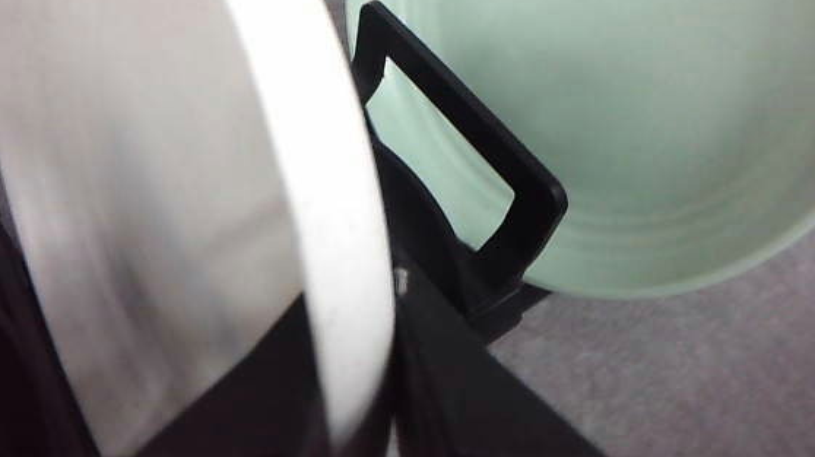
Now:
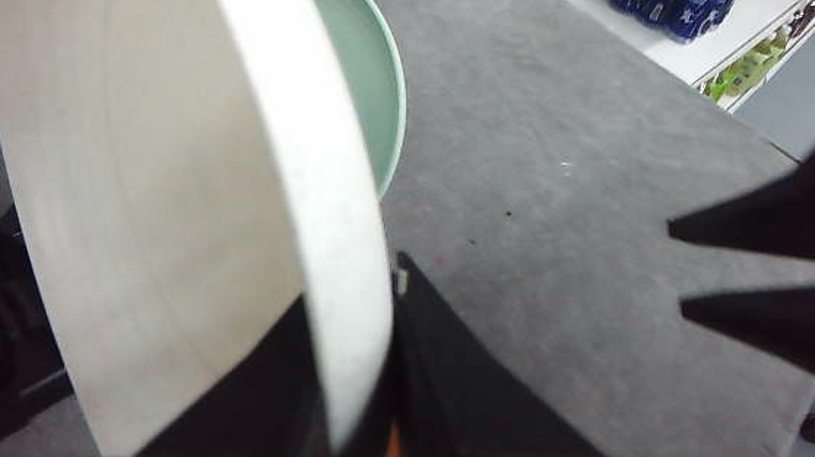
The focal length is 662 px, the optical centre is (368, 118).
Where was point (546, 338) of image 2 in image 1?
out of view
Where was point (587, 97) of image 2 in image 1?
out of view
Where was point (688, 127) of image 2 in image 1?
out of view
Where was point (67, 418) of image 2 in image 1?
out of view
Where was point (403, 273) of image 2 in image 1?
on the gripper
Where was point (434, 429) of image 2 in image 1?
on the gripper
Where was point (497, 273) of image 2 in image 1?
out of view
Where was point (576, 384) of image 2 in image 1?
out of view
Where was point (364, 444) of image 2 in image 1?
on the gripper
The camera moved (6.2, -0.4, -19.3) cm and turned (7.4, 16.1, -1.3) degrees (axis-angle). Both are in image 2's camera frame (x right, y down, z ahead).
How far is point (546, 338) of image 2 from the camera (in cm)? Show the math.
Same point in image 1: out of view, so can't triangulate
Depth by eye ≈ 48.4 cm
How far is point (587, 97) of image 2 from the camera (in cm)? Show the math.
Same point in image 1: out of view, so can't triangulate
Depth by eye ≈ 73.7 cm
